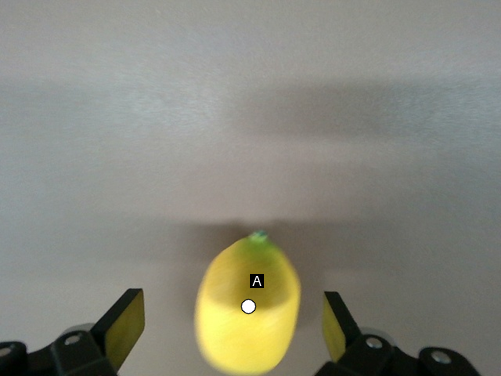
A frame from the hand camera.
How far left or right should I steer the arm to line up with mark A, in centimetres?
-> right 0.8 centimetres
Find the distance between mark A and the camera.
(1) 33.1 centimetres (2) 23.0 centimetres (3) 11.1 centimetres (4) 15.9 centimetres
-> (4) 15.9 centimetres
